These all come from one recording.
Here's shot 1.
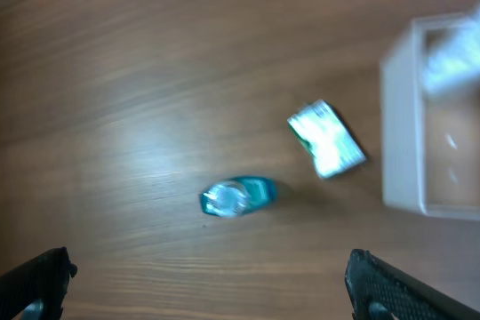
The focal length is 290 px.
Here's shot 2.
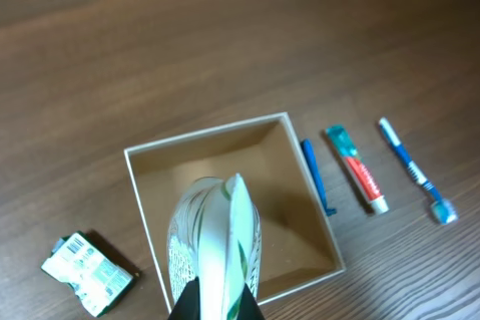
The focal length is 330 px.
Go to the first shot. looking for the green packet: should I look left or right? Right.
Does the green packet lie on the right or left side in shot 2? Left.
